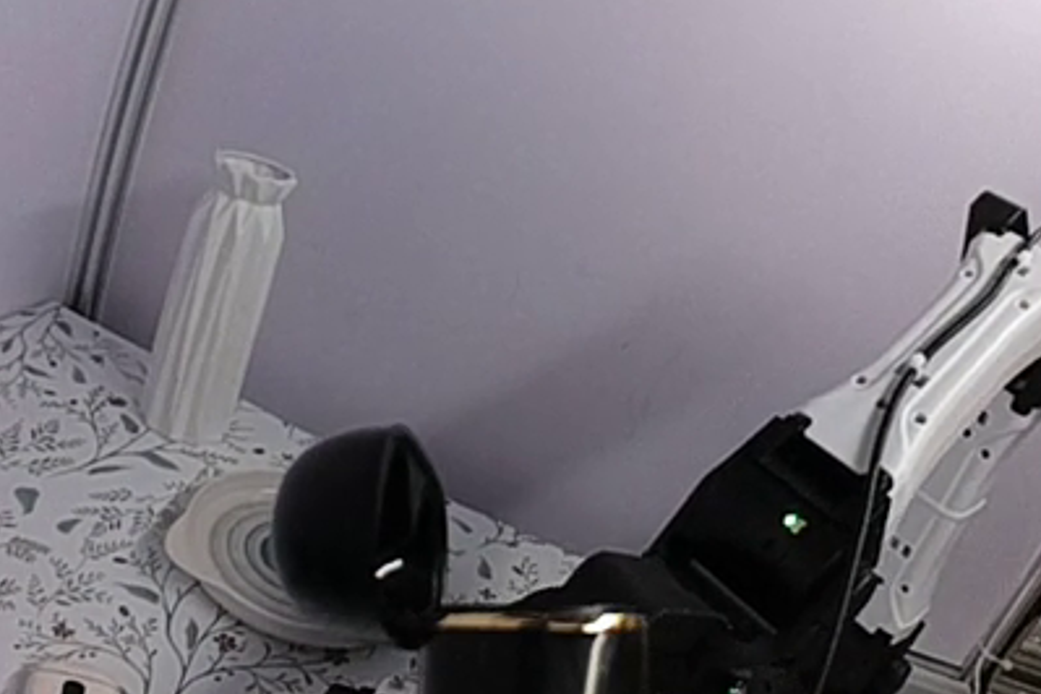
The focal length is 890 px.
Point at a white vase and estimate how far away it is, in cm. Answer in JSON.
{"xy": [233, 243], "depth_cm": 65.8}
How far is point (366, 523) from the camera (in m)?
0.468
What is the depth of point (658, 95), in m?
0.737
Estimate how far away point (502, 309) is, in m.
0.802
